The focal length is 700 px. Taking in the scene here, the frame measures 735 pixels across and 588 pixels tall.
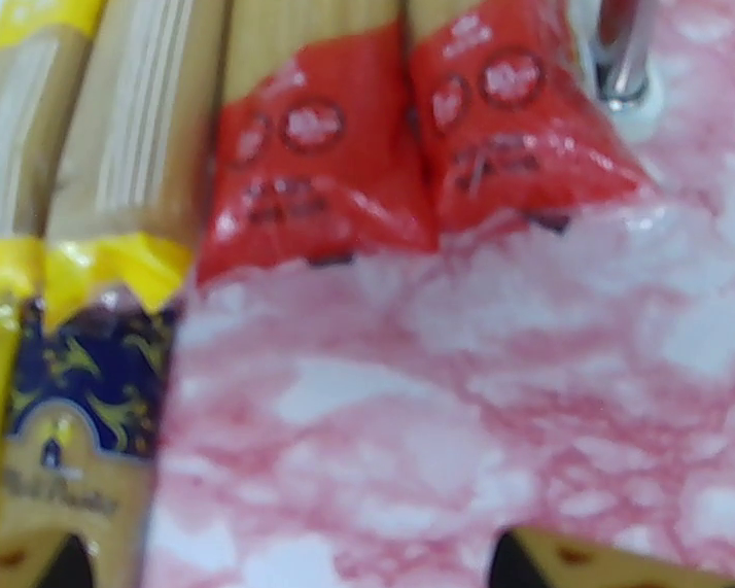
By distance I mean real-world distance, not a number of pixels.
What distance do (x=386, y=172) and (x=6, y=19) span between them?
0.730 feet

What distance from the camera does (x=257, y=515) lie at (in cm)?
28.1

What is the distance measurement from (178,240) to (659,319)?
0.658 ft

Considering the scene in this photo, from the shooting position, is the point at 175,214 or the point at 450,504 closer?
the point at 175,214

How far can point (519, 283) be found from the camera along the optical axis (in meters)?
0.30

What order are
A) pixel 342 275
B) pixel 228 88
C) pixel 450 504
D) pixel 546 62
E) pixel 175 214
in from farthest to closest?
pixel 342 275 > pixel 450 504 > pixel 228 88 > pixel 175 214 > pixel 546 62

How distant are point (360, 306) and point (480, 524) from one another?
0.358 feet

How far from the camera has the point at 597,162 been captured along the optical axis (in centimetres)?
19.1

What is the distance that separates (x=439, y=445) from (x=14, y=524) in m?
0.19

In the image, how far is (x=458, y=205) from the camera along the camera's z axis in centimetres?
21.1

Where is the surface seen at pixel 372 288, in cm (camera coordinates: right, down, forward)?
(0.2, -0.2, 30.7)

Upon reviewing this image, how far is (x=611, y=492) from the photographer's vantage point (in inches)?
10.17

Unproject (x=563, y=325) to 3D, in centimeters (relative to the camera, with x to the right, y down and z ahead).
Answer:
(8.4, 1.4, 28.6)

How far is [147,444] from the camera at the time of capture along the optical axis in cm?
28.8

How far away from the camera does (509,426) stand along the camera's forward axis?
27.6cm

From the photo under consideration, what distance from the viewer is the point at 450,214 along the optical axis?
0.21 m

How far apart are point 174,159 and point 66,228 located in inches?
1.88

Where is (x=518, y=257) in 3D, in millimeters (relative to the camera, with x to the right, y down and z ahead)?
(67, -15, 300)

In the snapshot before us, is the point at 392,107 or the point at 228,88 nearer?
the point at 392,107

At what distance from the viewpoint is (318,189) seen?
210 mm

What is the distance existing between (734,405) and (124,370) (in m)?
0.27

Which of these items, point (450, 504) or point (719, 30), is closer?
point (450, 504)

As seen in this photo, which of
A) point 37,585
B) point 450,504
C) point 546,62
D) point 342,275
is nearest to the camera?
point 37,585
